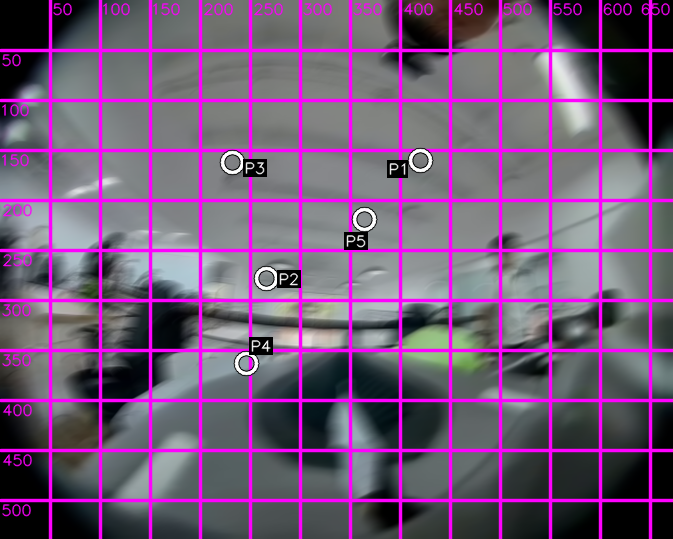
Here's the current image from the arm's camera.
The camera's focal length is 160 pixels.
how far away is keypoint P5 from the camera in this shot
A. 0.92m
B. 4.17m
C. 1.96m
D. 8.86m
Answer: B
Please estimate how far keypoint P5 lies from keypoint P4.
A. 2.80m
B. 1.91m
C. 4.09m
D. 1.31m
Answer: C
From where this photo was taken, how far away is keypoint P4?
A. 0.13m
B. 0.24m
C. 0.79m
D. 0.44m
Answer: C
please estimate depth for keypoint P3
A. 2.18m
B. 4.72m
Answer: A
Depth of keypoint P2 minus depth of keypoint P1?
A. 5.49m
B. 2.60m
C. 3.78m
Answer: C
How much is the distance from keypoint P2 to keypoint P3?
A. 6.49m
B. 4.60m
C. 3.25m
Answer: B
